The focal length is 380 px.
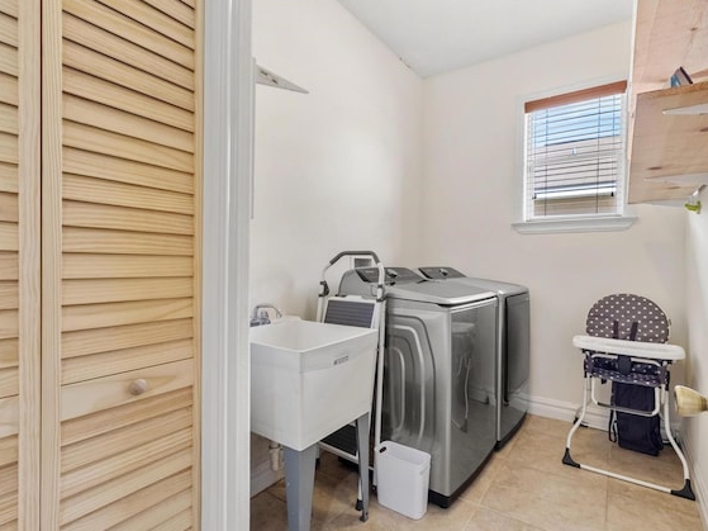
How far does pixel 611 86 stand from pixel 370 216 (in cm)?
184

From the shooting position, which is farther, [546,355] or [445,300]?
[546,355]

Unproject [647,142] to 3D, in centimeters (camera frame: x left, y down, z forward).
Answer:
(-91, -38, 116)

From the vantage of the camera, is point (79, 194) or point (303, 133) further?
point (303, 133)

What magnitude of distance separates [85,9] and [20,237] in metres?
0.50

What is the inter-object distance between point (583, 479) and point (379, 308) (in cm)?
140

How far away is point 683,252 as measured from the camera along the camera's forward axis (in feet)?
7.64

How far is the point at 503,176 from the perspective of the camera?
291 cm

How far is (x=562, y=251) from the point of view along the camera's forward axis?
270 centimetres

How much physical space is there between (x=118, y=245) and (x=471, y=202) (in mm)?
2672

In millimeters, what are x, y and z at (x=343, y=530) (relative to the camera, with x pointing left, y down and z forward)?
(41, 1107, 1603)

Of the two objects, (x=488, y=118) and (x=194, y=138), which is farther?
(x=488, y=118)

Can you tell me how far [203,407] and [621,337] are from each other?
94.5 inches

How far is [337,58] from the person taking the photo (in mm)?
2381

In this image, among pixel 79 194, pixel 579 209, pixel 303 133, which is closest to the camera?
pixel 79 194

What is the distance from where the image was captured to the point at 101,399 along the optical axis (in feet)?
2.81

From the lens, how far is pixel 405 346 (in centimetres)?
190

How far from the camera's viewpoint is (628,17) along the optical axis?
2.43 metres

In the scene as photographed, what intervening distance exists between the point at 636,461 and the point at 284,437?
2.03 meters

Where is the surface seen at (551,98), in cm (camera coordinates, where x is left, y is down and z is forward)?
(-144, -122, 276)

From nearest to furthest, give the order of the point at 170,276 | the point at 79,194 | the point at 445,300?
the point at 79,194 < the point at 170,276 < the point at 445,300

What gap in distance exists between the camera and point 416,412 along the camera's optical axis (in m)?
1.85

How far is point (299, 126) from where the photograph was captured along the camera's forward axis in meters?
2.11
